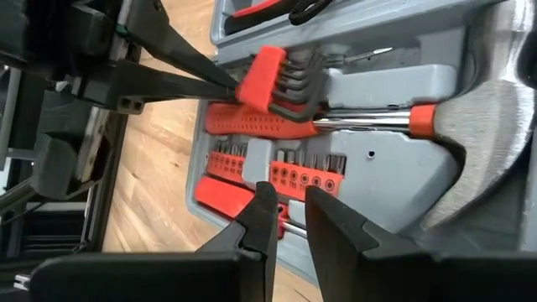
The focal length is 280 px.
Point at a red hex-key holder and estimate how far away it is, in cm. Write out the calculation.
Pixel: (243, 88)
Opposite edges: (250, 106), (269, 46)
Span in the image = sqrt((269 - 250)^2 + (106 - 46)^2) = 63 px
Physical span: about 3.6 cm
Depth = focal length * physical span / span in the image = 280 * 3.6 / 63 = 16.0 cm
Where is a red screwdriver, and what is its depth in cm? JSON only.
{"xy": [226, 197], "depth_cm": 18.0}
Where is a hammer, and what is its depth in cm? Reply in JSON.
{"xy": [495, 143], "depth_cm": 8.1}
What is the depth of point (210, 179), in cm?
19.8
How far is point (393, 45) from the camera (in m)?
0.118
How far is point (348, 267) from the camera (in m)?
0.066
